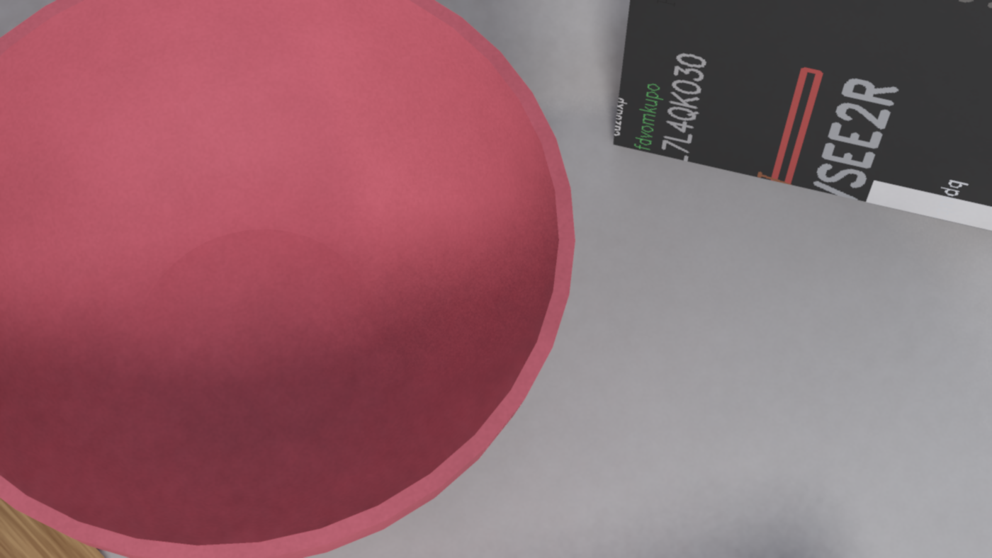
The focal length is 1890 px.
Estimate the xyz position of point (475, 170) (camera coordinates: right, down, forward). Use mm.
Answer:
(-4, -22, 380)

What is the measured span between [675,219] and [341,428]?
8.6cm

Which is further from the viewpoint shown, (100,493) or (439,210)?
(439,210)

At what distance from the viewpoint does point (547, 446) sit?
381 millimetres

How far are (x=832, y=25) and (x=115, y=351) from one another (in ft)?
0.515

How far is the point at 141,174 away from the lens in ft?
1.296

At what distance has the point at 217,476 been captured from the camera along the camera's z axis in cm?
37.2

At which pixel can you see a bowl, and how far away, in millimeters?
[264,268], 394 millimeters

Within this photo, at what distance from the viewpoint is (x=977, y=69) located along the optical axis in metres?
0.354

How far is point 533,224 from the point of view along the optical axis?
363 millimetres

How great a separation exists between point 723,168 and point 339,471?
0.108 metres

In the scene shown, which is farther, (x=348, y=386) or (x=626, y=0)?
(x=626, y=0)

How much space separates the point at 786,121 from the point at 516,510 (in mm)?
97

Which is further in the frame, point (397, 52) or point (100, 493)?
point (397, 52)

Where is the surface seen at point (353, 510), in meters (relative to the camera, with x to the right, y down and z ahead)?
(-0.027, 0.043, 0.353)

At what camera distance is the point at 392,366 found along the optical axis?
1.259 feet

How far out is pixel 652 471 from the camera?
379 millimetres

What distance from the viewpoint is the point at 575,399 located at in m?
0.386
